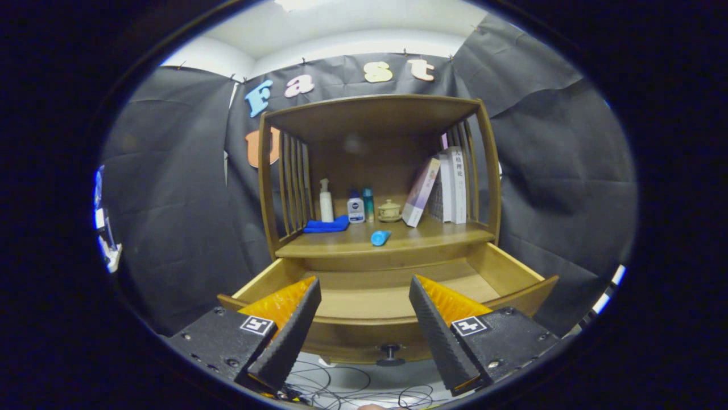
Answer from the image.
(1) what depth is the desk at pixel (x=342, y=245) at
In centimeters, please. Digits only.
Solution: 41.7
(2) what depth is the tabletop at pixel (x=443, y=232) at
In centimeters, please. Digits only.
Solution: 44.2
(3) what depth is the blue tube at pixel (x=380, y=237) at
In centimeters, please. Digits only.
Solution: 39.3
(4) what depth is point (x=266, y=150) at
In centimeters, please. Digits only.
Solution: 36.4
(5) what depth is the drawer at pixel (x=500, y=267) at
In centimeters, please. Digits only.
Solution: 28.8
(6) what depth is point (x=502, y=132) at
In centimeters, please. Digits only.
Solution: 74.2
